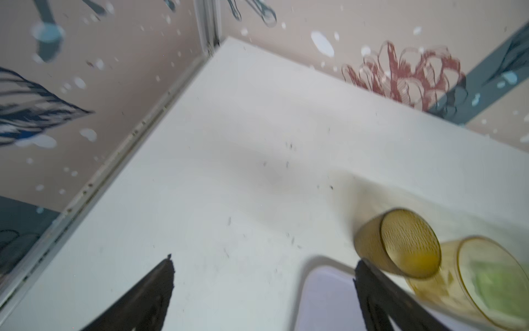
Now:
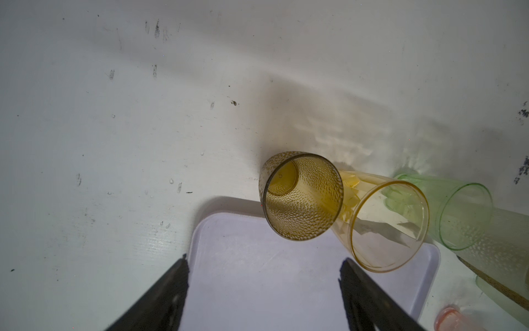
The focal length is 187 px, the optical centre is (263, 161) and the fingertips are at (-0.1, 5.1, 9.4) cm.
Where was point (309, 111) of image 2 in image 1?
[382, 199]
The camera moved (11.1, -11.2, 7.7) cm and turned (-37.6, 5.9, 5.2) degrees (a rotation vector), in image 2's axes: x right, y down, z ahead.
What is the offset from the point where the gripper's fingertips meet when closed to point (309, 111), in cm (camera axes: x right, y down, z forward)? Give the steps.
In image 1: (382, 199)
Lens distortion: small
With the camera's turn undone = (382, 199) rotated by (37.6, -5.9, -5.2) degrees = (364, 60)
Shift in x = 364 − 309 = 55 px
Pixels from centre = 364 − 263 = 101 px
Depth = (focal length × move right − pixels from centre × move ahead) / shift = (187 × 11.1 − 101 × 7.7) / 55 = (2075.7 − 777.7) / 55 = 1298 / 55 = 23.6 cm
Right of the camera ≈ 5.9 cm
Down from the camera ≈ -5.9 cm
Offset = (right, down, depth) − fingertips = (5.9, -5.9, 23.6) − (-0.1, 5.1, 9.4) = (6.0, -11.0, 14.2) cm
Would the fingertips close on that exact spot? no
